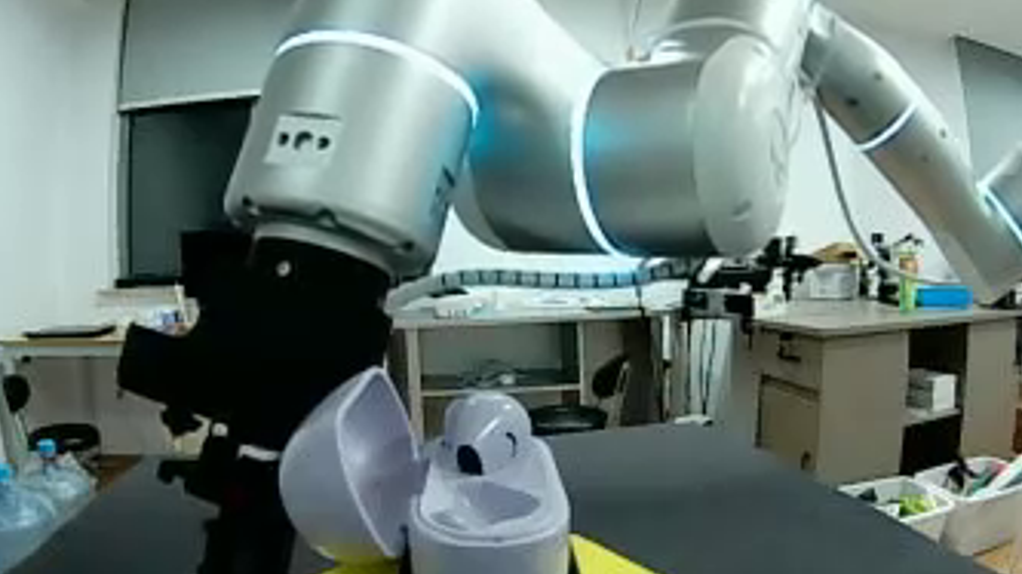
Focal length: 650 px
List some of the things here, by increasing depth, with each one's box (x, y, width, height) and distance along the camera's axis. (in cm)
1. clear plastic water bottle: [21, 439, 71, 89], 145.4 cm
2. grey desk cabinet: [718, 304, 298, 181], 170.8 cm

